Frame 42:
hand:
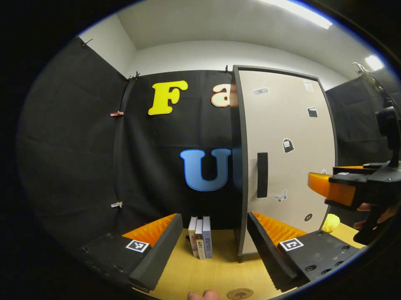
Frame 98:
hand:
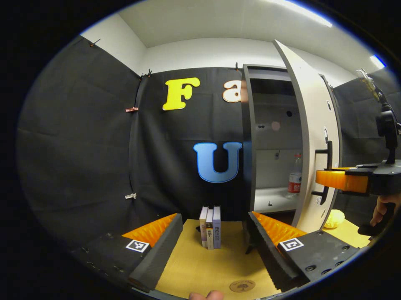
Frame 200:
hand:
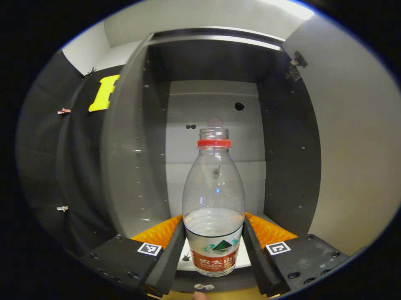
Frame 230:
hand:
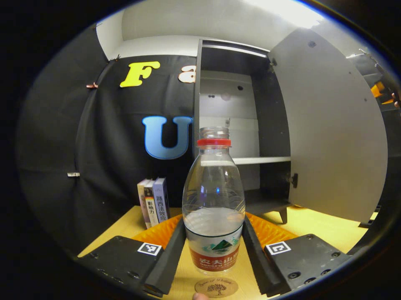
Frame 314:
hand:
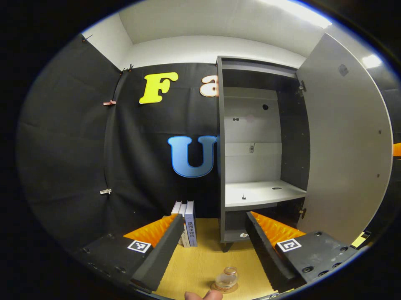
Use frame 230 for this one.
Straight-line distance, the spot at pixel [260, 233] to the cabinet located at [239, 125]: 67.4 cm.
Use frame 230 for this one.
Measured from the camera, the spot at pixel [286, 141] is 45.8 cm away.
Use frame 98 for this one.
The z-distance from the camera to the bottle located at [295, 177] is 43.8 cm.
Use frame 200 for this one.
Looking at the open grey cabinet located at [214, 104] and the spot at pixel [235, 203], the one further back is the open grey cabinet located at [214, 104].
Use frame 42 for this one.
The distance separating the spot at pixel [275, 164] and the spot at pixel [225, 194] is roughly 52.1 cm.
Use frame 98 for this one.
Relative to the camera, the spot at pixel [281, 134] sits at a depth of 64.1 cm.
